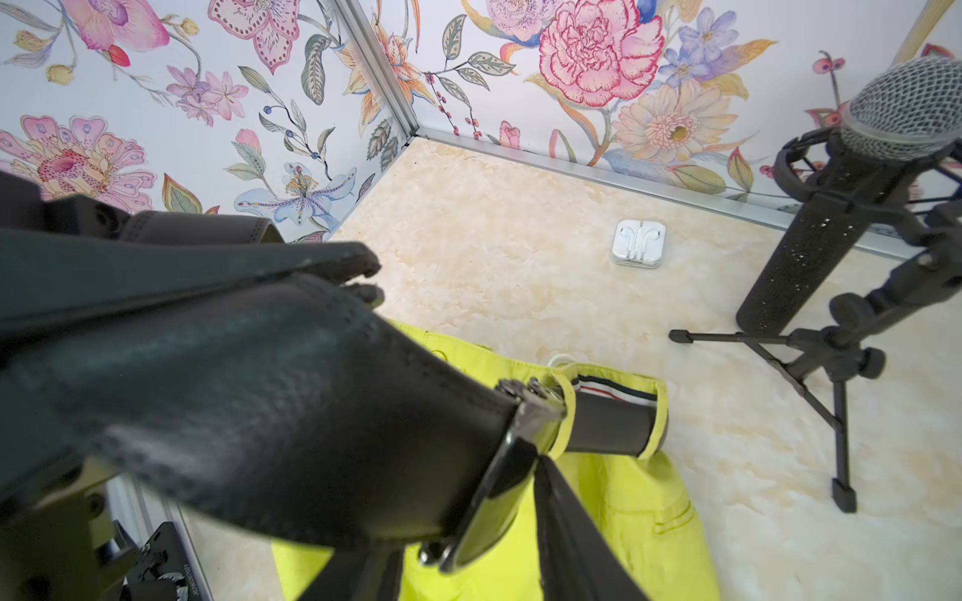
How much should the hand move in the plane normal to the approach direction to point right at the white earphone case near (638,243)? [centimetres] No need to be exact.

It's 21 cm right and 5 cm down.

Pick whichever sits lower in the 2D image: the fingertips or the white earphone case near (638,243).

The fingertips are lower in the 2D image.

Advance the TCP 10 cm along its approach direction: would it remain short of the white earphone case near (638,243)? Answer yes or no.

yes

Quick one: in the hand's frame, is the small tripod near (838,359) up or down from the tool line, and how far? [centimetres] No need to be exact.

Move 7 cm down.

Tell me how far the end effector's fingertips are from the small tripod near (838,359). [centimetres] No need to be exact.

Distance is 31 cm.

